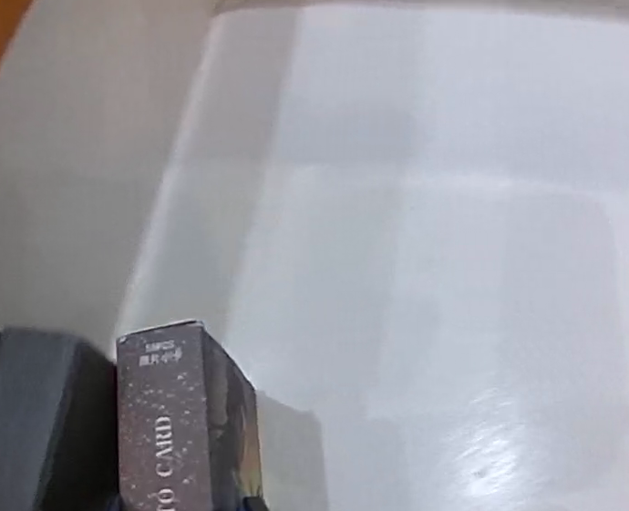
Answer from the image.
(1) Do you have the grey box in sight?
Solution: Yep
(2) is the camera less than 14 in away from the spot at pixel x=576, y=151
Solution: Yep
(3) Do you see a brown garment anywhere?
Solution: Nope
(4) What distance is the spot at pixel x=473, y=233 from the camera at in inches?
Solution: 9.0
